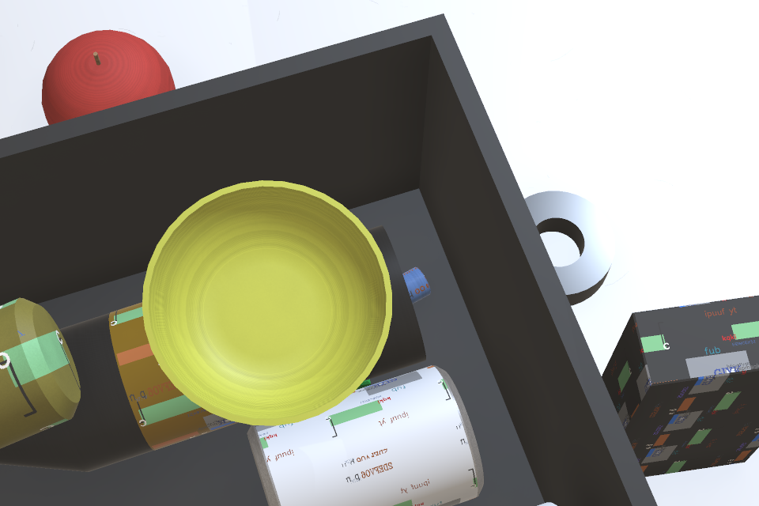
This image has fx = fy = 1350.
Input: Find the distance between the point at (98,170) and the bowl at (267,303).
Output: 4.3in.
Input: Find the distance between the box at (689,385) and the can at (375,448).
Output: 6.5in.
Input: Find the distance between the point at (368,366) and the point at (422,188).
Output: 7.8in.
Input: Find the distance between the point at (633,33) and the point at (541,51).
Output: 2.5in.
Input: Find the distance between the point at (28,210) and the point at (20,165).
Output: 1.8in.
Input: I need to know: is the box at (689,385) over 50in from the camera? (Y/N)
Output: N.
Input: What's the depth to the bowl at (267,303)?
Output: 26.6in.
